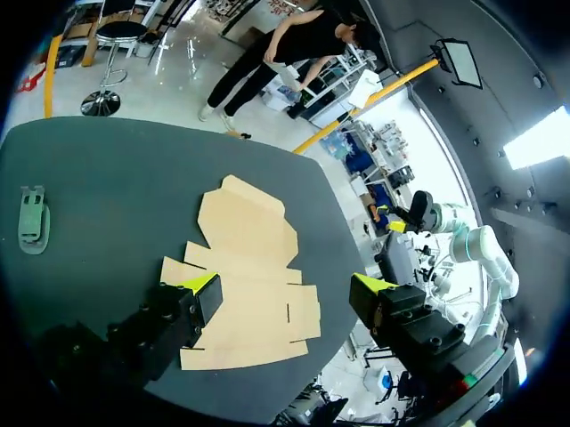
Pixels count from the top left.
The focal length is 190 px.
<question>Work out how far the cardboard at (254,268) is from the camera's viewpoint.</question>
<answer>36 centimetres.</answer>
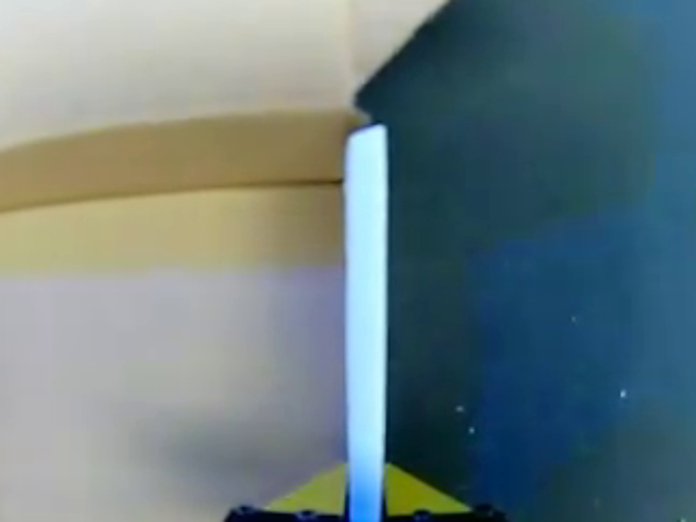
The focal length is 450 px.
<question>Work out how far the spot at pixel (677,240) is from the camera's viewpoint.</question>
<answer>11 centimetres.</answer>
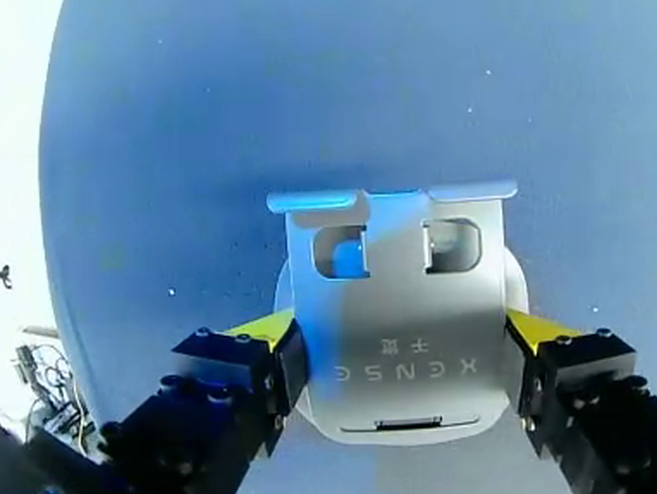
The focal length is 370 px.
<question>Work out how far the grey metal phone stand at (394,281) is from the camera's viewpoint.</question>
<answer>10 centimetres.</answer>
